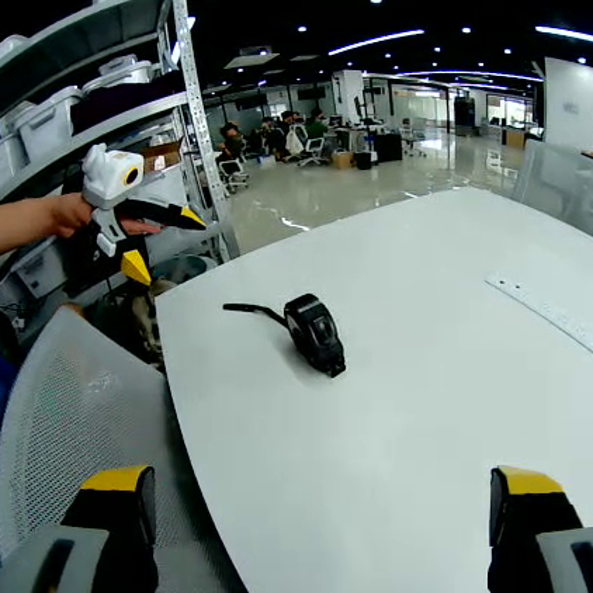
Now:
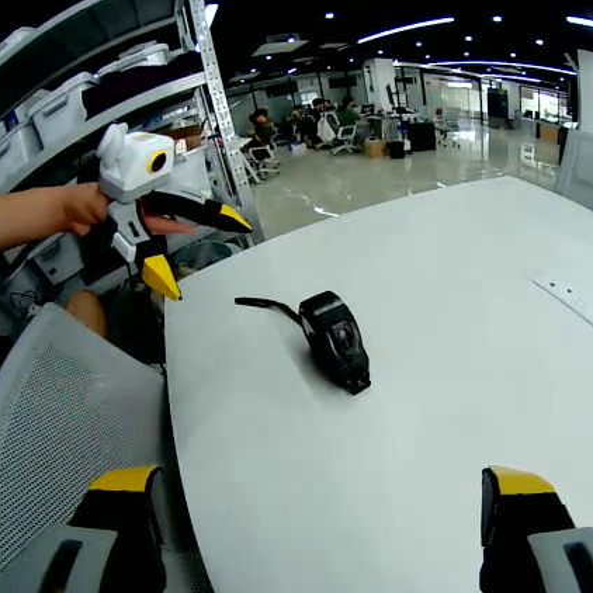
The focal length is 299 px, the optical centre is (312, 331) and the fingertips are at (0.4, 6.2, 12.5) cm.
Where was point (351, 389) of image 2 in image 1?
[330, 372]
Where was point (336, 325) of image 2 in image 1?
[316, 319]
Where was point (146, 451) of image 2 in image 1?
[155, 440]
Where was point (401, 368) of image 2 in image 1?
[376, 361]
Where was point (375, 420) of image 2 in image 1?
[352, 397]
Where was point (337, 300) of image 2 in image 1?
[316, 300]
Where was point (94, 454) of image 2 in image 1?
[109, 446]
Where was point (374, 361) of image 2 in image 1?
[348, 351]
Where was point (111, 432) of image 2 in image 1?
[121, 425]
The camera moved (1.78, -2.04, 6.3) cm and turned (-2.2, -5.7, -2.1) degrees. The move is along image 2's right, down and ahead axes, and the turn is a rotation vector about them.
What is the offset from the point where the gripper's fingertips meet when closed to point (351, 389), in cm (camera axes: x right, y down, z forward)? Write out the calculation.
Same point in image 1: (330, 372)
Lens distortion: small
Corrected for the turn = (330, 372) rotated by (2.2, 5.7, 2.1) degrees = (359, 362)
Disparity in y = 362 - 389 = -27 px
Pixels from centre = 362 - 331 = 31 px
Depth = (focal length * move down - pixels from centre * move ahead) / disparity = (299 * (-2.04) - 31 * 6.3) / (-27) = (-609.96 - 195.3) / (-27) = -805.26 / (-27) = 29.8 cm
Right of the camera = (x - centre x) * depth / focal length = (351 - 312) * 29.8 / 299 = 3.9 cm
Down from the camera = (y - centre y) * depth / focal length = (389 - 331) * 29.8 / 299 = 5.8 cm
Offset = (right, down, depth) - fingertips = (3.9, 5.8, 29.8) - (0.4, 6.2, 12.5) = (3.5, -0.4, 17.3) cm
Would closing now pinch that exact spot? no
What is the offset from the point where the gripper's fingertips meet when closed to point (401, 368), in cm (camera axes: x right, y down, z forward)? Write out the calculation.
Same point in image 1: (376, 361)
Lens distortion: too large to triangulate
Depth: about 32.3 cm
Right of the camera: about 9.9 cm
Down from the camera: about 4.2 cm
Offset = (right, down, depth) - fingertips = (9.9, 4.2, 32.3) - (0.4, 6.2, 12.5) = (9.5, -2.0, 19.8) cm
Would closing now pinch that exact spot? no
